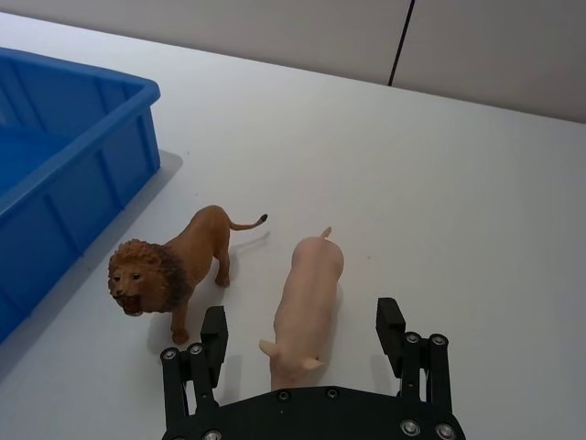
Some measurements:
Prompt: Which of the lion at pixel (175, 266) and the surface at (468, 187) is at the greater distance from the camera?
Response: The surface at (468, 187)

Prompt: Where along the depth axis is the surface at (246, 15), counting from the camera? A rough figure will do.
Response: 45 centimetres

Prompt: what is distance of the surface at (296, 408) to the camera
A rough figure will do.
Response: 11 centimetres

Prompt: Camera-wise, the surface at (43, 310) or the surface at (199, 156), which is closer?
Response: The surface at (43, 310)

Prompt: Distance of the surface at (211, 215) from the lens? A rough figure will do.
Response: 21 centimetres

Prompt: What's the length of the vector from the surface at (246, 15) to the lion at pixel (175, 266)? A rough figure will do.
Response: 40 centimetres

